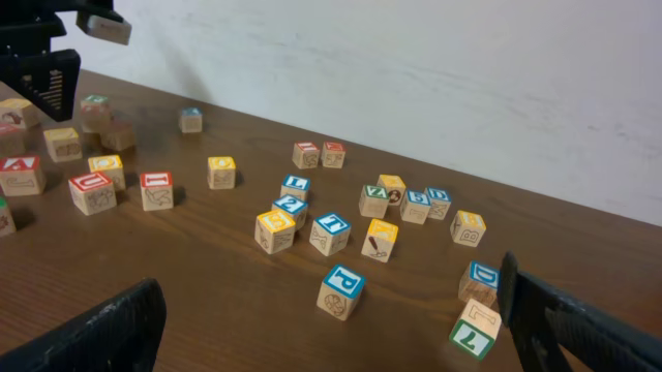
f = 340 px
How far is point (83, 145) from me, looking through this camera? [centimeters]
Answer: approx. 44.7 cm
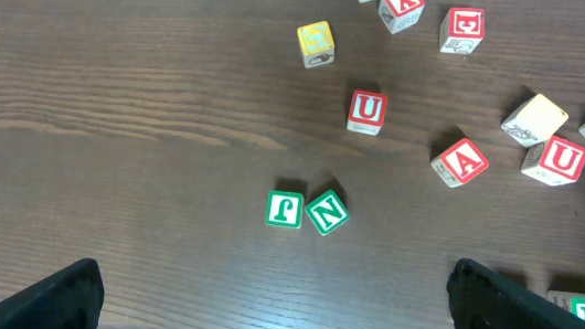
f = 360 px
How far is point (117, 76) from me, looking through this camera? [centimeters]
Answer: approx. 38.8 cm
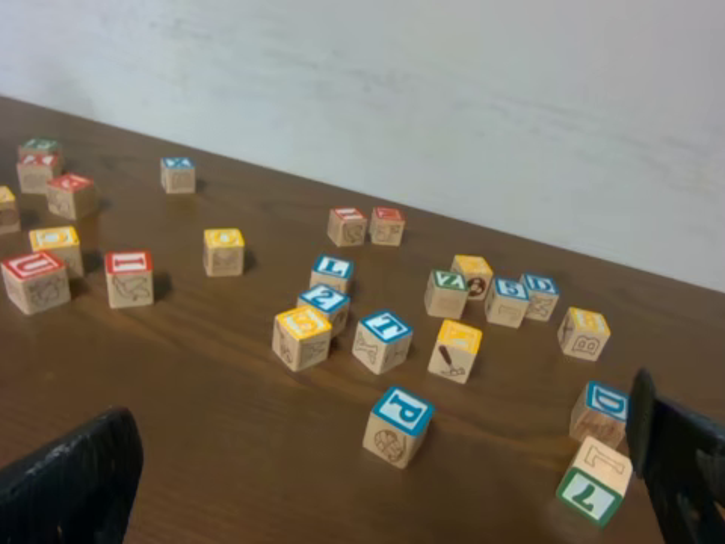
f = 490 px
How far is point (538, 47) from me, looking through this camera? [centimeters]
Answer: approx. 51.0 cm
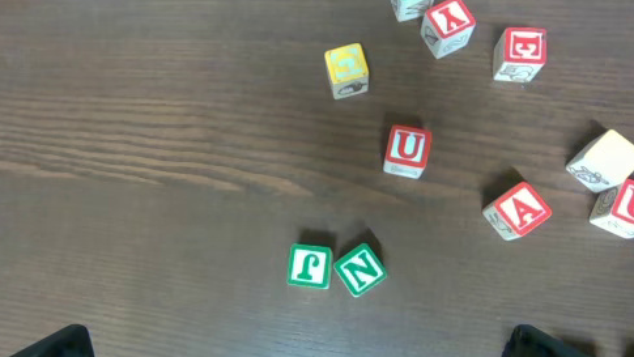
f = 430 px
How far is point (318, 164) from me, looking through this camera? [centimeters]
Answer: approx. 36.3 cm
